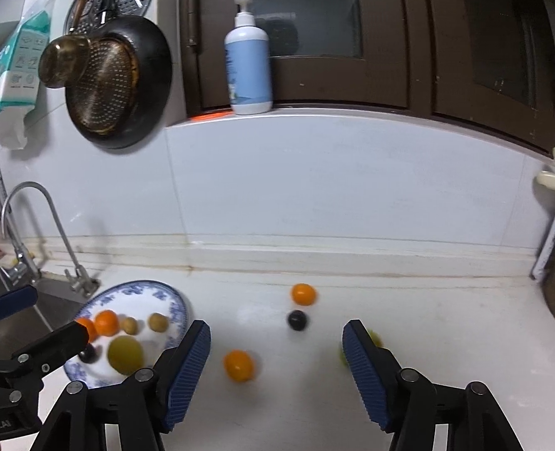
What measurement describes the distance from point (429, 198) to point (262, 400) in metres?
0.353

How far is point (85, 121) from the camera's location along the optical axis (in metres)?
0.299

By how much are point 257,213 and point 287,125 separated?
14.0 centimetres

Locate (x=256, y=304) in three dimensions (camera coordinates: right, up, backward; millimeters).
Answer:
(-31, -113, -357)

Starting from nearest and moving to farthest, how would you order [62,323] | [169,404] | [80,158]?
1. [169,404]
2. [62,323]
3. [80,158]

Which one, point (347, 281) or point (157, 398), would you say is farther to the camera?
point (347, 281)

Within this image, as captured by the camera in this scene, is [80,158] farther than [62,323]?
Yes

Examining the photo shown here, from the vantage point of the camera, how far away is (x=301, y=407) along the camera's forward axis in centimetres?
21.3

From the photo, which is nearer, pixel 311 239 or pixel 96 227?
pixel 311 239

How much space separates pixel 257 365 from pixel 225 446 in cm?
10.6

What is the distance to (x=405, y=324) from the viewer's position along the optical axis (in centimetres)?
30.2

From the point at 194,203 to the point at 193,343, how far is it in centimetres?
33.1

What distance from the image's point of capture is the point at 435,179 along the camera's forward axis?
322 mm

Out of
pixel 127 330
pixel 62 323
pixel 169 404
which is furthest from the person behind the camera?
pixel 62 323

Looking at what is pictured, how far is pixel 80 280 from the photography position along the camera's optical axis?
380 millimetres

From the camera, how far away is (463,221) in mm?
343

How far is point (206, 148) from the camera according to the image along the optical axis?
35.0cm

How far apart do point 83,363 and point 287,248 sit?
1.170 feet

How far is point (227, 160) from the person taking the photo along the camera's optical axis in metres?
0.355

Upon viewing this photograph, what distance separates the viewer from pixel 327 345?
28.5cm

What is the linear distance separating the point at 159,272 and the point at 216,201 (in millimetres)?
179

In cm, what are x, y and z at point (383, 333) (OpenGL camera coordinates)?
(13.9, -13.7, -29.3)

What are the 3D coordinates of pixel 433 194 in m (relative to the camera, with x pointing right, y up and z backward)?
(0.233, 0.052, -0.334)
